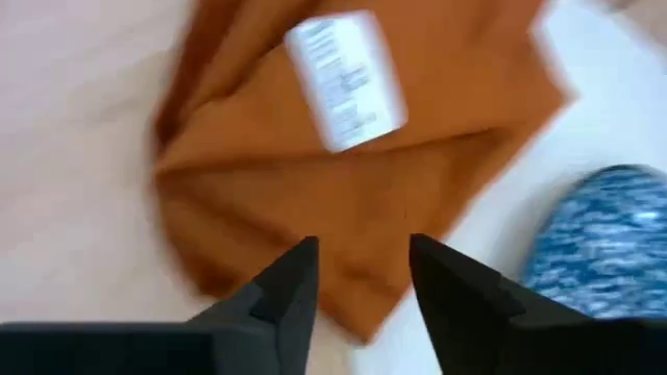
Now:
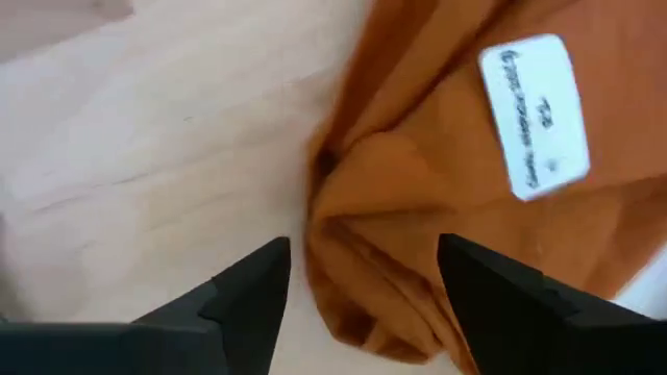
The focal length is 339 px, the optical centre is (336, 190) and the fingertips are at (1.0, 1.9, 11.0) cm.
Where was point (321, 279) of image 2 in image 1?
[175, 236]
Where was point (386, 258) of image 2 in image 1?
[232, 213]
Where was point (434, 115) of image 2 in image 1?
[261, 83]
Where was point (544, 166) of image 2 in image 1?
[366, 118]
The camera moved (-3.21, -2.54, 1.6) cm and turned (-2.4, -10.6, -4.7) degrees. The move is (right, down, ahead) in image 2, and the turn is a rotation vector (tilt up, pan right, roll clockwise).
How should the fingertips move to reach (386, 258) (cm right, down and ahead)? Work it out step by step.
Same point in image 1: (232, 213)
Lens distortion: small
With the camera's turn undone = (232, 213) rotated by (2.4, 10.6, 4.7) degrees = (297, 192)
Shift in x = 297 - 386 = -89 px
Pixels from centre = 297 - 336 = -39 px
Depth = (focal length · move right - pixels from centre · move ahead) / shift = (339 · (-3.21) - (-39) · 1.6) / (-89) = (-1088.19 - (-62.4)) / (-89) = -1025.79 / (-89) = 11.5 cm
Right of the camera = (x - centre x) · depth / focal length = (386 - 336) · 11.5 / 339 = 1.7 cm
Down from the camera = (y - centre y) · depth / focal length = (258 - 190) · 11.5 / 339 = 2.3 cm
Offset = (right, down, depth) - fingertips = (1.7, 2.3, 11.5) - (1.0, 1.9, 11.0) = (0.7, 0.4, 0.5) cm
Would the fingertips close on that exact spot? yes
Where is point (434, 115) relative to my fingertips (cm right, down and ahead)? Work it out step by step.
Same point in image 1: (261, 83)
Lens distortion: small
With the camera's turn undone = (261, 83) rotated by (2.4, 10.6, 4.7) degrees = (334, 66)
Shift in x = 334 - 434 = -100 px
Pixels from centre = 334 - 336 = -2 px
Depth = (focal length · move right - pixels from centre · move ahead) / shift = (339 · (-3.21) - (-2) · 1.6) / (-100) = (-1088.19 - (-3.2)) / (-100) = -1084.99 / (-100) = 10.8 cm
Right of the camera = (x - centre x) · depth / focal length = (434 - 336) · 10.8 / 339 = 3.1 cm
Down from the camera = (y - centre y) · depth / focal length = (115 - 190) · 10.8 / 339 = -2.4 cm
Offset = (right, down, depth) - fingertips = (3.1, -2.4, 10.8) - (1.0, 1.9, 11.0) = (2.1, -4.3, -0.2) cm
Would the fingertips close on that exact spot? no
